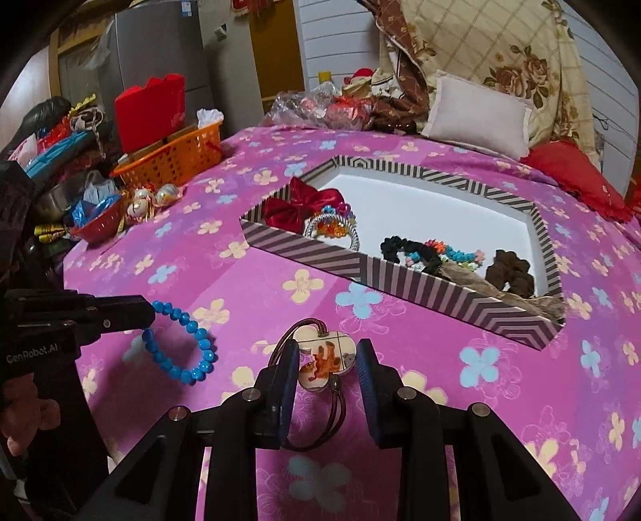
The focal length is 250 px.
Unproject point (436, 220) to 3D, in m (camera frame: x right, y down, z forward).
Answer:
(0.142, -0.080, 0.276)

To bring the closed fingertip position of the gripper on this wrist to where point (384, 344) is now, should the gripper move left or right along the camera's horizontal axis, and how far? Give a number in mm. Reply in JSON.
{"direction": "right", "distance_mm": 45}

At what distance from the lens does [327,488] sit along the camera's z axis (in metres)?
0.110

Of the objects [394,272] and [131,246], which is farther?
[131,246]

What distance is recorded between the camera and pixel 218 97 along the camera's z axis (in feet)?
4.248

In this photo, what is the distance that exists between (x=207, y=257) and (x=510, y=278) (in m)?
0.328

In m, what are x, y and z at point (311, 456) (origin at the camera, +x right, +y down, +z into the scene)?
(-0.007, 0.105, 0.126)

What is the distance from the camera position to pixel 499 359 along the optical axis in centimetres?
15.0

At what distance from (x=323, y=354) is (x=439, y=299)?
0.349 ft

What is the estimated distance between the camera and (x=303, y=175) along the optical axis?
32.4cm

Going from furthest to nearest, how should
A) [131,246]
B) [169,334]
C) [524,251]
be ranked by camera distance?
[131,246], [524,251], [169,334]

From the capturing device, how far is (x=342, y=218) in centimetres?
26.2

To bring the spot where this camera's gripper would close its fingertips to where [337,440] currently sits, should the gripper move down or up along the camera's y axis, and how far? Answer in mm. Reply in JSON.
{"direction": "down", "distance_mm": 60}

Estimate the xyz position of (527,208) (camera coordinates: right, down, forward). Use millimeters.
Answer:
(291, -109, 248)

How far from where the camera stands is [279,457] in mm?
126

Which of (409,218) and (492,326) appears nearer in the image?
(492,326)

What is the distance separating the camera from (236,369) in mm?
173

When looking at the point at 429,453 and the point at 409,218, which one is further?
the point at 409,218

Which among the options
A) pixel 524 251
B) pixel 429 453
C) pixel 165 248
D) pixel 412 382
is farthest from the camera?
pixel 165 248

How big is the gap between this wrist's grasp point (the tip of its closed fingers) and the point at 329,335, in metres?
0.010

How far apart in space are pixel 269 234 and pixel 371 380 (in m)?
0.190

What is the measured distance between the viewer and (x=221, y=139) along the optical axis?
152.3 centimetres

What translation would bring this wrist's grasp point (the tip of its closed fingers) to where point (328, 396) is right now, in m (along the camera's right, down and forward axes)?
(0.003, 0.038, 0.024)

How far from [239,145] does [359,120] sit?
455mm

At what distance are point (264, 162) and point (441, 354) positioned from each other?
0.537m

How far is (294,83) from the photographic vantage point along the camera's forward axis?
1.021 m

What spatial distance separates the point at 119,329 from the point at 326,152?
1.756 feet
